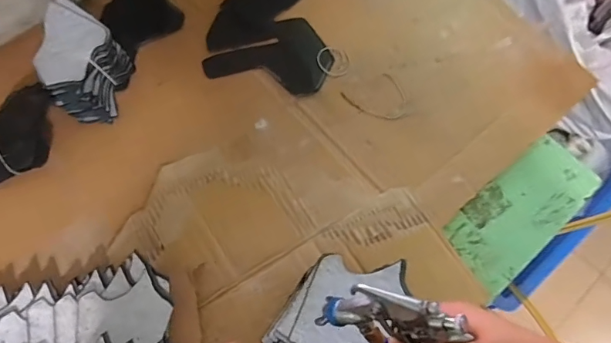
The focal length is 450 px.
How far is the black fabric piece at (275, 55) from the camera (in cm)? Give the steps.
Opposite edges: (203, 59), (324, 82)
Physical span ≈ 18.5 cm
Span in pixels = √((324 − 203)² + (82 − 59)²) = 123 px
Distance = focal length × physical span ÷ span in pixels = 450 × 18.5 ÷ 123 = 67.7 cm
